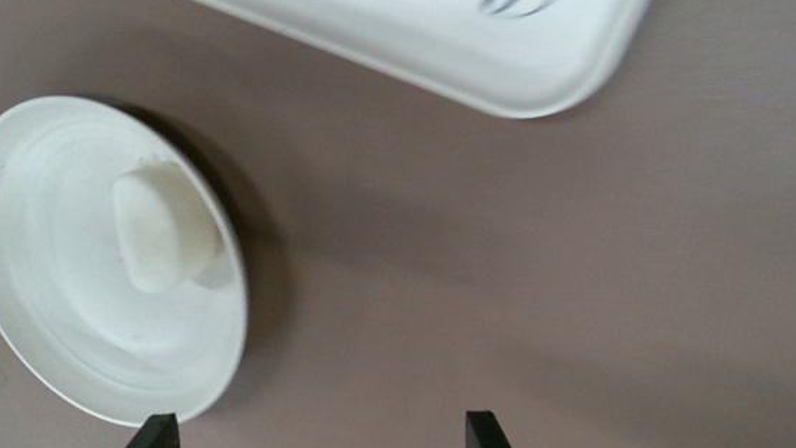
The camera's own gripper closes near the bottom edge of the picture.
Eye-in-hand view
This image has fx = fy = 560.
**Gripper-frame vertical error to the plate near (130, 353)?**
1.7 in down.

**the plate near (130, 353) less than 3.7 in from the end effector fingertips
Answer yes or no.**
No.

